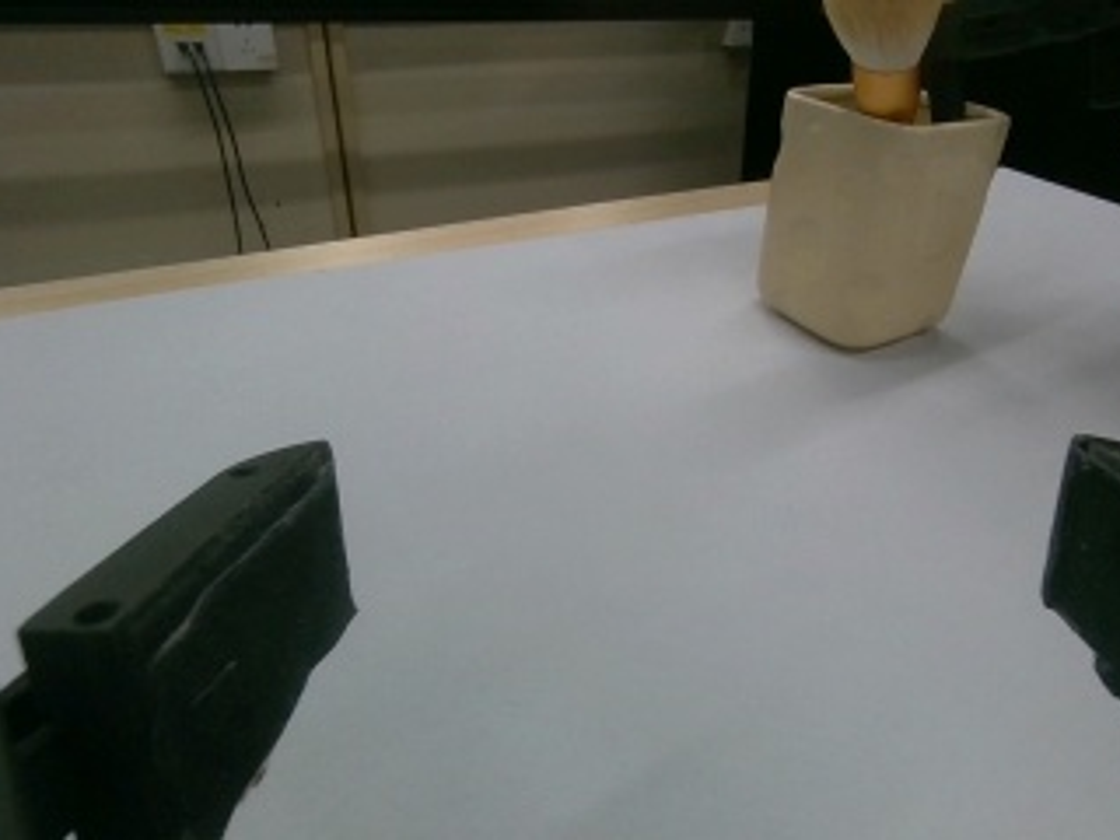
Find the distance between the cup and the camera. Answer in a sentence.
The estimated depth of the cup from the camera is 33.0 centimetres.
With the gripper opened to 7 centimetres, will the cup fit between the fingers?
no
